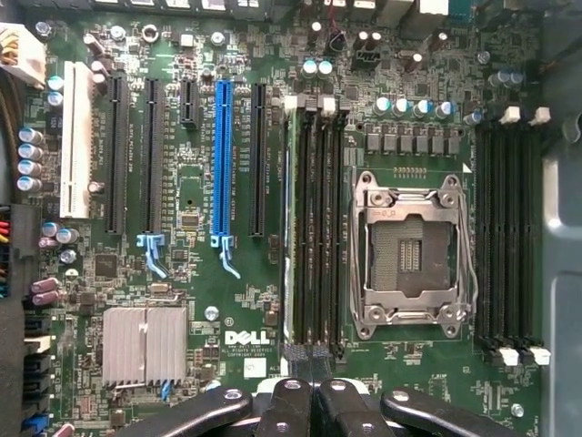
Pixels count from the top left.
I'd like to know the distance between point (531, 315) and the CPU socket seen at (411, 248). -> Roughly 90 millimeters.
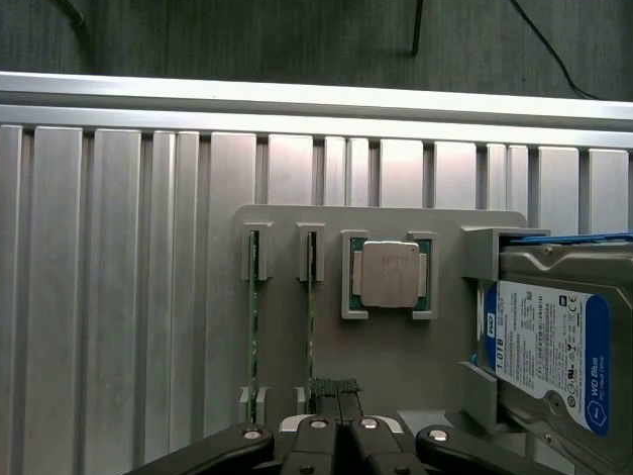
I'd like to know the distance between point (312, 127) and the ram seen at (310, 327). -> Roughly 139 millimeters.
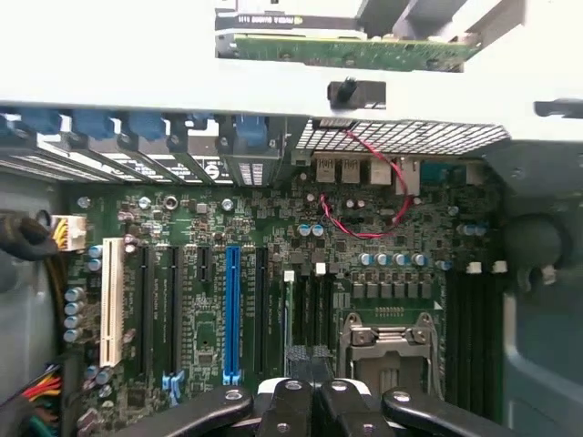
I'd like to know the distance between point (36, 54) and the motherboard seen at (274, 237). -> Roughly 181 millimeters.
